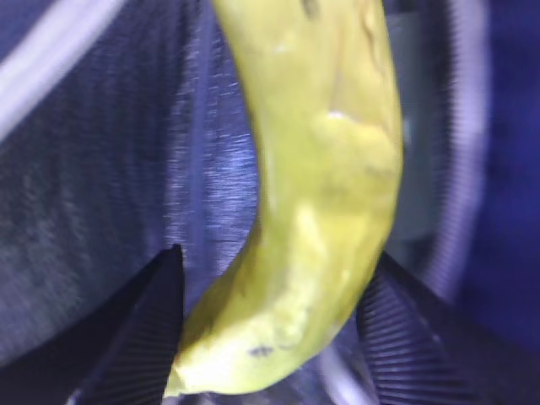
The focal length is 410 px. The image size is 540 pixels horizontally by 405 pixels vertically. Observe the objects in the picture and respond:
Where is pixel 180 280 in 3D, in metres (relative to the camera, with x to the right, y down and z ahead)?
(-0.025, 0.025, 0.113)

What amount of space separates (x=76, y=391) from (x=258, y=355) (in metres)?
0.04

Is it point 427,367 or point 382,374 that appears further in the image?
point 382,374

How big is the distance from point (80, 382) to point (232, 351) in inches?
1.62

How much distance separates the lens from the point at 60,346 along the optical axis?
7.2cm

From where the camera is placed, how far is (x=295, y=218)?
3.35 inches

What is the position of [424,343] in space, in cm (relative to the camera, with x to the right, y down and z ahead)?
(2.7, 2.8, 7.4)

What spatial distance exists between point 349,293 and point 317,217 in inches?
0.78

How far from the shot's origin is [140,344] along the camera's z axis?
85mm

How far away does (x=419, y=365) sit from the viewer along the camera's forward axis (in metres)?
0.07

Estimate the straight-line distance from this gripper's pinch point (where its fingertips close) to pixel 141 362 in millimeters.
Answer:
45

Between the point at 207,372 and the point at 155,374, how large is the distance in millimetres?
13

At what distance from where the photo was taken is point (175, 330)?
0.357ft

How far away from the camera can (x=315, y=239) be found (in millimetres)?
85

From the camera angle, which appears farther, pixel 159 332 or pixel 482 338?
pixel 159 332

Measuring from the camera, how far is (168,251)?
113 mm

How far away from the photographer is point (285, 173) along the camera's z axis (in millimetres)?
83

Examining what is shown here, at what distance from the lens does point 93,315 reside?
0.08m

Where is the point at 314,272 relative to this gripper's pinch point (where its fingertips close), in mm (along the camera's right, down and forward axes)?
(10, -7, -34)

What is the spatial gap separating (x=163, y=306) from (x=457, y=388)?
0.214 feet

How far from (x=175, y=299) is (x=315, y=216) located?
1.90 inches

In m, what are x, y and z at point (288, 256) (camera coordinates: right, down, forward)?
(0.003, 0.015, 0.087)

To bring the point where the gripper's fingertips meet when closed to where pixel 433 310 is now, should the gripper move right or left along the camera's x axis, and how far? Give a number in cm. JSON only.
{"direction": "right", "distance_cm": 3.3}
